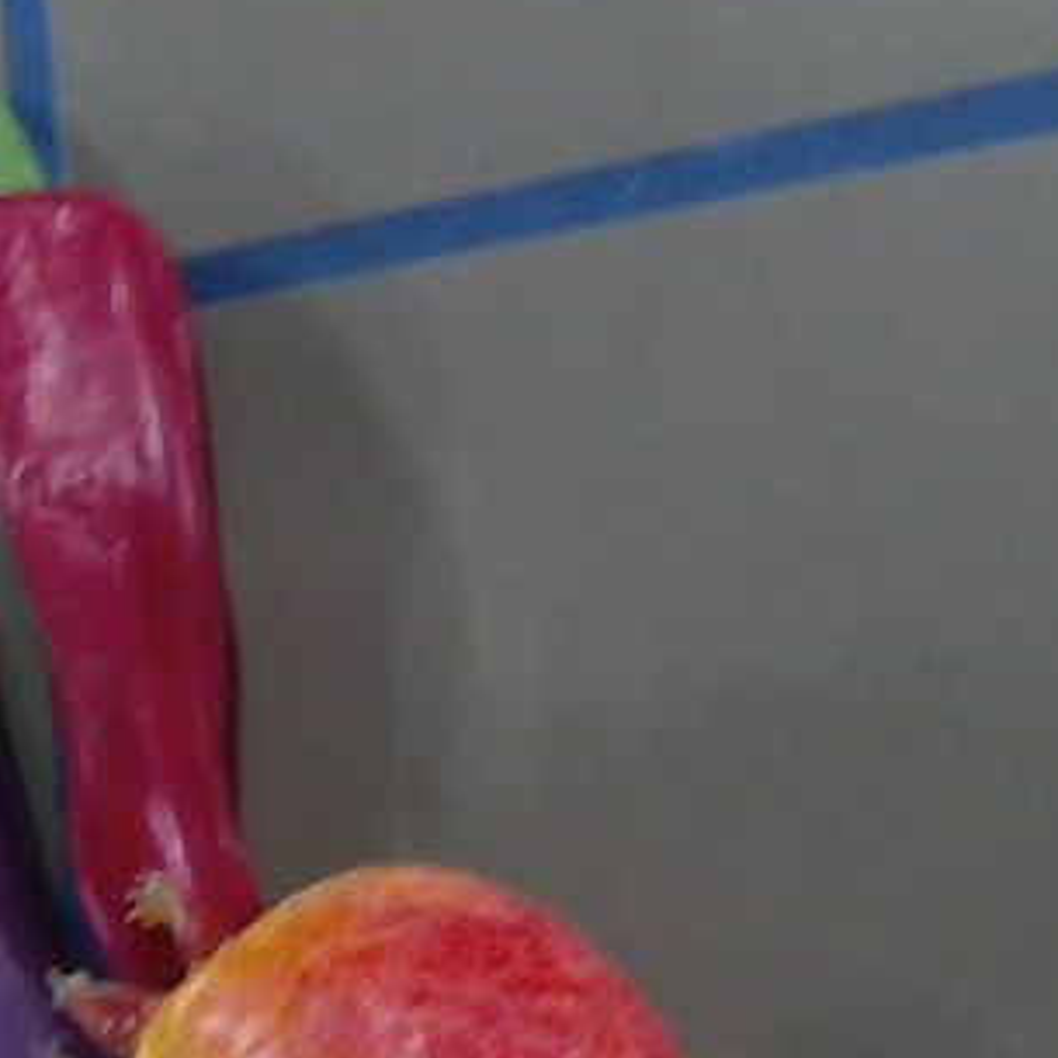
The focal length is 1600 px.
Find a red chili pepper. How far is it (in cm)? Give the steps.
Position in the image: (50, 300)
Edges: (9, 540), (210, 486)
Size in the image = √((210 - 9)² + (540 - 486)²) = 208 px
Real size ≈ 3.3 cm
Distance from the camera = focal length · real size / size in the image = 1600 · 3.3 / 208 = 25.4 cm
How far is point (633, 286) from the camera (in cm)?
26.0
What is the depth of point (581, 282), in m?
0.263
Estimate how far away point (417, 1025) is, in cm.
19.3
